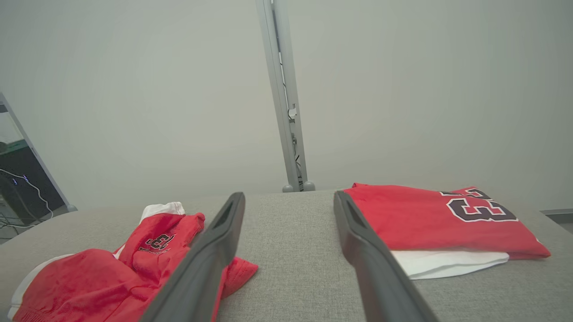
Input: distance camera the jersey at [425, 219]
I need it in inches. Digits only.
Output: 10.5
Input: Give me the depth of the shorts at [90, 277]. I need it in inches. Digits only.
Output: 9.4
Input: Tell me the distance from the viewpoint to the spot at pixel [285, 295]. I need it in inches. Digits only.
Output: 8.9
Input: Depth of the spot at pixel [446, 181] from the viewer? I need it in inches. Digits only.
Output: 27.3
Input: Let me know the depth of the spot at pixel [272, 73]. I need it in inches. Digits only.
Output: 24.3
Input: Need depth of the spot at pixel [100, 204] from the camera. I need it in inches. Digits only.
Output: 35.3
